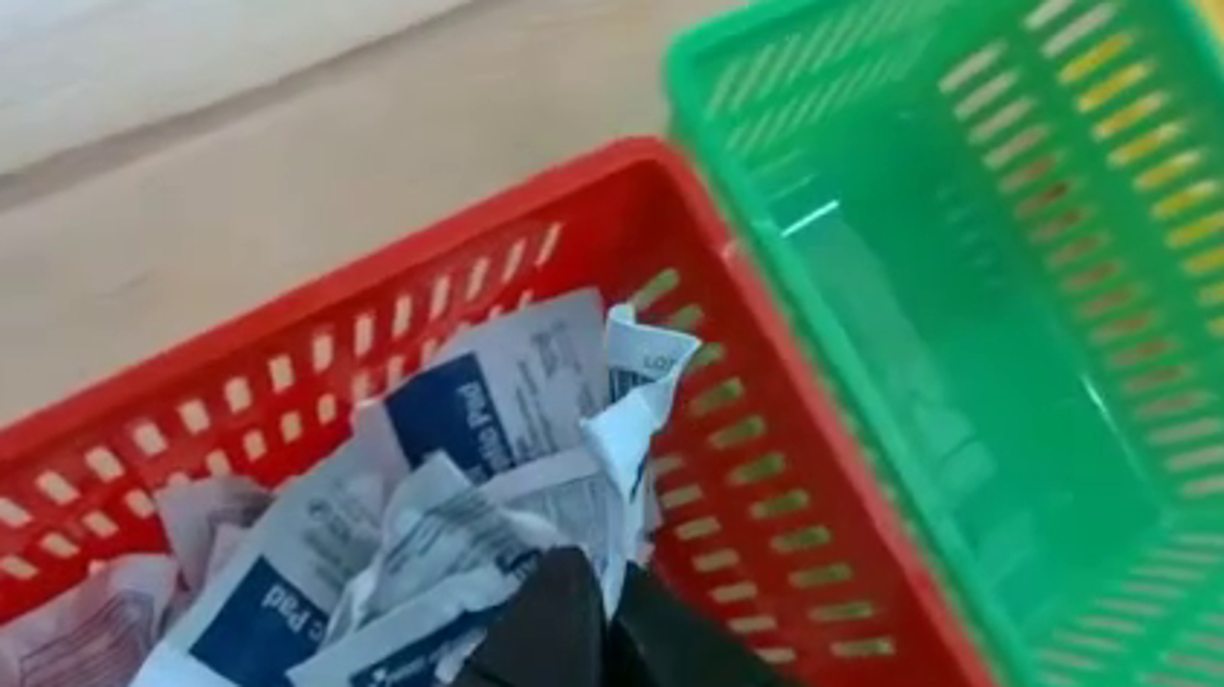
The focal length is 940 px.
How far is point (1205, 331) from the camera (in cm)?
20.2
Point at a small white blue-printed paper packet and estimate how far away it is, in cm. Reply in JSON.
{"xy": [250, 630], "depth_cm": 13.7}
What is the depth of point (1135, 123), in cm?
19.4
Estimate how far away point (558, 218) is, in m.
0.147
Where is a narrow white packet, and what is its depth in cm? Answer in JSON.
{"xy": [50, 668], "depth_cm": 15.2}
